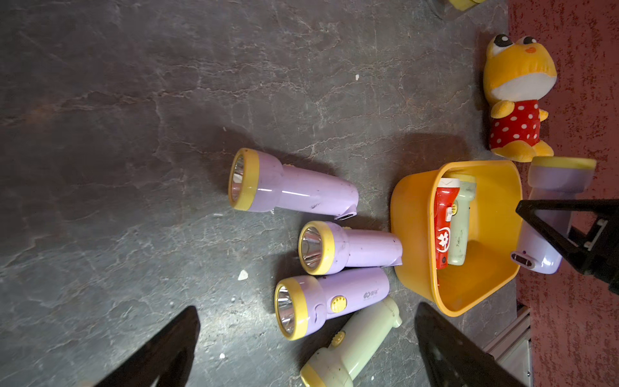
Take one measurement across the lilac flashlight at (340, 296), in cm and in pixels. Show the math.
True span ≈ 12.0 cm
Edge pixels: (275, 313), (388, 284)
Span in pixels = sqrt((388 - 275)^2 + (313 - 284)^2) = 117 px
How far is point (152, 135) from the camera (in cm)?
16.2
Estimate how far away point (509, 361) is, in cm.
46.2
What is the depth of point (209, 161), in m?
0.18
